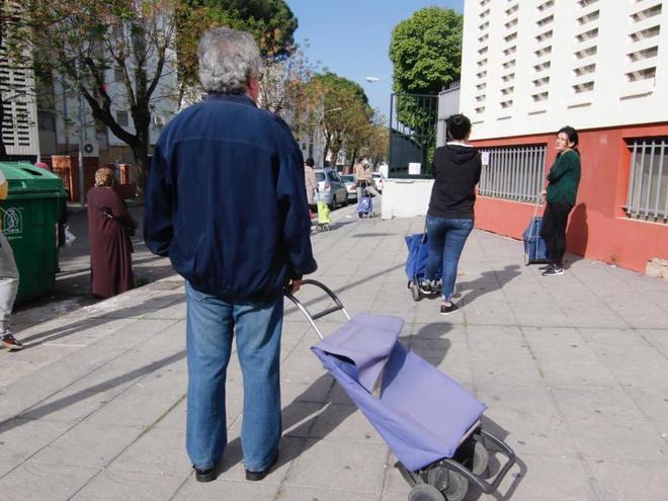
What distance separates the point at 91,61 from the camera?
633 inches

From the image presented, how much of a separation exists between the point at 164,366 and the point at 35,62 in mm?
13100

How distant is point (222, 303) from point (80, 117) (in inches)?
989

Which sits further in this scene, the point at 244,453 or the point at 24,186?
the point at 24,186

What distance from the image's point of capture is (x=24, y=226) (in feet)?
21.2

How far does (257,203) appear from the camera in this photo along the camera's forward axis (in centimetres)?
238

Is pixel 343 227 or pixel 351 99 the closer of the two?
pixel 343 227

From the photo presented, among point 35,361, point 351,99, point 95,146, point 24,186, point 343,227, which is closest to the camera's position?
point 35,361

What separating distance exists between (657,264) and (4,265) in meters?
6.68

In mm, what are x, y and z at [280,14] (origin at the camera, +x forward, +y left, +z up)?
(40407, 3653, 16135)

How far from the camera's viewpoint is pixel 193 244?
243 cm

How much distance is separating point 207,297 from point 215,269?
7.2 inches

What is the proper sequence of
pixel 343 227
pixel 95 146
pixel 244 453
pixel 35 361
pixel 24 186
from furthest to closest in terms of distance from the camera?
pixel 95 146, pixel 343 227, pixel 24 186, pixel 35 361, pixel 244 453

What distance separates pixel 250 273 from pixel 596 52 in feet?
24.5

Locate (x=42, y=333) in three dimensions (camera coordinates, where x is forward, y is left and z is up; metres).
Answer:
(5.17, 2.59, -0.74)

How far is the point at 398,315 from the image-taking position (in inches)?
218

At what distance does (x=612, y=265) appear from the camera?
7701 millimetres

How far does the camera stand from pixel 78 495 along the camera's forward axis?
8.47ft

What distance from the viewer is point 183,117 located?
241 centimetres

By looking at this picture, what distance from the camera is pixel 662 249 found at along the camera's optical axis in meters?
6.80

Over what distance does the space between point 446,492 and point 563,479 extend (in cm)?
65

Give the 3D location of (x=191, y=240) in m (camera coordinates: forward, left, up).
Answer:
(2.43, 0.59, 0.04)
